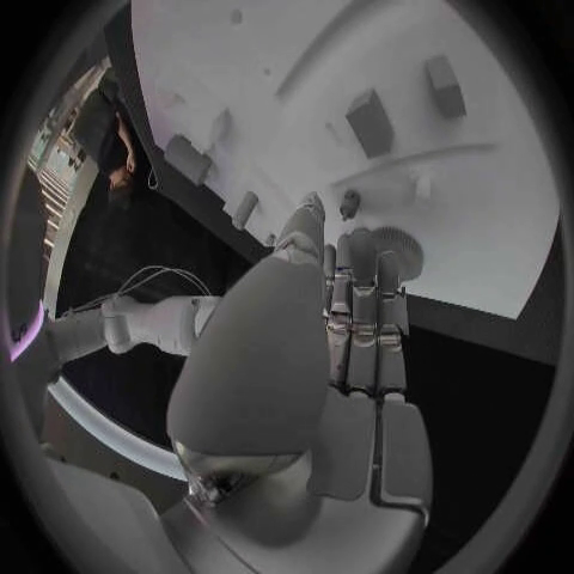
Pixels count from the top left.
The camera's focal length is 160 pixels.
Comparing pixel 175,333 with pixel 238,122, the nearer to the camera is pixel 238,122.
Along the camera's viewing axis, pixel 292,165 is twelve centimetres out.
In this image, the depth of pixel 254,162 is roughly fourteen centimetres.
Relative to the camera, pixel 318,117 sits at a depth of seven centimetres.
